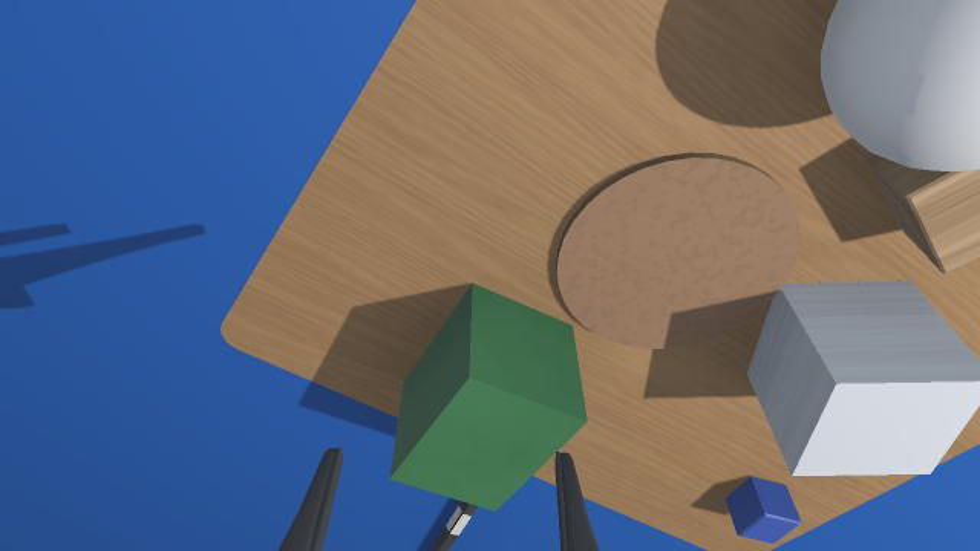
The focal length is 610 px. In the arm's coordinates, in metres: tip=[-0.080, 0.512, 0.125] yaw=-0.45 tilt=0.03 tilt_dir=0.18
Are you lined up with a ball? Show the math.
Ball: at (907, 80)
Where the gripper would land: (466, 169)
Gap right in the picture: about 0.109 m
Gap up in the picture: about 0.054 m
Picture right, in the arm's axes = (cos(yaw), sin(yaw)) = (cos(-0.45), sin(-0.45)) = (0.900, -0.435)
Picture up, in the arm's axes = (-sin(yaw), cos(yaw)) = (0.435, 0.900)
Move = gap right * picture right + gap up * picture up = 0.109 * (0.900, -0.435) + 0.054 * (0.435, 0.900) = (0.122, 0.001) m
New position = tip + move = (-0.080, 0.512) + (0.122, 0.001) = (0.042, 0.513) m
Length of the move = sqrt(0.122^2 + 0.001^2) = 0.122 m
Lined up (within 0.02 m)? 0.122 >= 0.02, so no
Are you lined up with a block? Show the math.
Block: at (489, 401)
Where the gripper would land: (466, 169)
Gap right in the picture: about 0.008 m
Gap up in the picture: about -0.066 m
Picture right, in the arm's axes = (cos(yaw), sin(yaw)) = (cos(-0.45), sin(-0.45)) = (0.900, -0.435)
Picture up, in the arm's axes = (-sin(yaw), cos(yaw)) = (0.435, 0.900)
Move = gap right * picture right + gap up * picture up = 0.008 * (0.900, -0.435) + (-0.066) * (0.435, 0.900) = (-0.022, -0.063) m
New position = tip + move = (-0.080, 0.512) + (-0.022, -0.063) = (-0.102, 0.449) m
Length of the move = sqrt((-0.022)^2 + (-0.063)^2) = 0.067 m
Lined up (within 0.02 m)? 0.067 >= 0.02, so no
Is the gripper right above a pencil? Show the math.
Pencil: at (454, 527)
Where the gripper would land: (466, 169)
Gap right in the picture: about -0.012 m
Gap up in the picture: about -0.229 m
Picture right, in the arm's axes = (cos(yaw), sin(yaw)) = (cos(-0.45), sin(-0.45)) = (0.900, -0.435)
Picture up, in the arm's axes = (-sin(yaw), cos(yaw)) = (0.435, 0.900)
Move = gap right * picture right + gap up * picture up = -0.012 * (0.900, -0.435) + (-0.229) * (0.435, 0.900) = (-0.110, -0.201) m
New position = tip + move = (-0.080, 0.512) + (-0.110, -0.201) = (-0.190, 0.311) m
Length of the move = sqrt((-0.110)^2 + (-0.201)^2) = 0.229 m
Lined up (within 0.02 m)? 0.229 >= 0.02, so no
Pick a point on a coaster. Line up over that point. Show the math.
Coaster: at (677, 250)
Where the gripper would land: (466, 169)
Gap right in the picture: about 0.082 m
Gap up in the picture: about -0.034 m
Picture right, in the arm's axes = (cos(yaw), sin(yaw)) = (cos(-0.45), sin(-0.45)) = (0.900, -0.435)
Picture up, in the arm's axes = (-sin(yaw), cos(yaw)) = (0.435, 0.900)
Move = gap right * picture right + gap up * picture up = 0.082 * (0.900, -0.435) + (-0.034) * (0.435, 0.900) = (0.059, -0.066) m
New position = tip + move = (-0.080, 0.512) + (0.059, -0.066) = (-0.021, 0.446) m
Length of the move = sqrt(0.059^2 + (-0.066)^2) = 0.089 m
Lined up before the move (within 0.02 m)? 0.089 >= 0.02, so no
